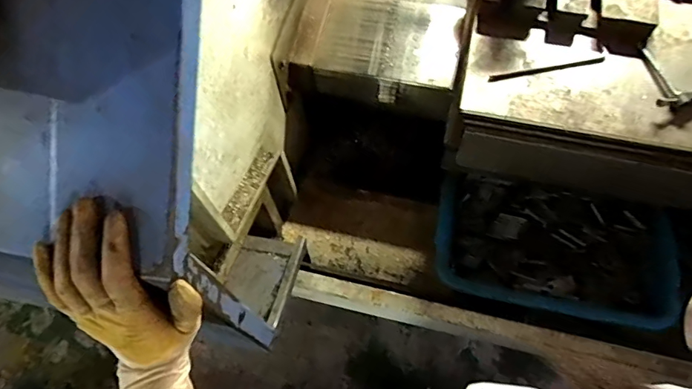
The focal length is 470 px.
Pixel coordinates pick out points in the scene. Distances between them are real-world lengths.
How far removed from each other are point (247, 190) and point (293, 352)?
91.0 centimetres

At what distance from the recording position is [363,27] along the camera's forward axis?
0.75 meters

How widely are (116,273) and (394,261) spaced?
573mm

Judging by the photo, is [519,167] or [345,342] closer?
[519,167]

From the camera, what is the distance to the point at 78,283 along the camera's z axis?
11.12 inches

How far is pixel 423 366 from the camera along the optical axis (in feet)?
4.49

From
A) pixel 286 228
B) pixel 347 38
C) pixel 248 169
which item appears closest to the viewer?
pixel 248 169

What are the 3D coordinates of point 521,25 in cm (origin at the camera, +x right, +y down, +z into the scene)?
(21.1, -20.3, 56.2)

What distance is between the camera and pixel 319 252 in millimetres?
809

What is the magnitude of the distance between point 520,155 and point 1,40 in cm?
48.3

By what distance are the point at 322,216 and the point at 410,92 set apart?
0.29m

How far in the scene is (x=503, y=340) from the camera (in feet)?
2.17

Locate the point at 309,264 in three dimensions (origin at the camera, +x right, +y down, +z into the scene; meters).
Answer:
(-0.059, 0.115, 0.765)

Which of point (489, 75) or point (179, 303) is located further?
point (489, 75)

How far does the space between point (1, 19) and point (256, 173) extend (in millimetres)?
377

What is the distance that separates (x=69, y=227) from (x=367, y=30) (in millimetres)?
581

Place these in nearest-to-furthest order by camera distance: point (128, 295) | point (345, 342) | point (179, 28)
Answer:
point (179, 28) < point (128, 295) < point (345, 342)

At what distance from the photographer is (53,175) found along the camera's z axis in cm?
29.1

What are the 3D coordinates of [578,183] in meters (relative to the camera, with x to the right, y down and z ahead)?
(0.277, -0.013, 0.556)

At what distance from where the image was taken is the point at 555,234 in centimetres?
73.6

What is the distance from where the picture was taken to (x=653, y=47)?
1.765 feet

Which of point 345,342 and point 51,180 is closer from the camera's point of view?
point 51,180

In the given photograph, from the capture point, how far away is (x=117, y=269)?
279 mm
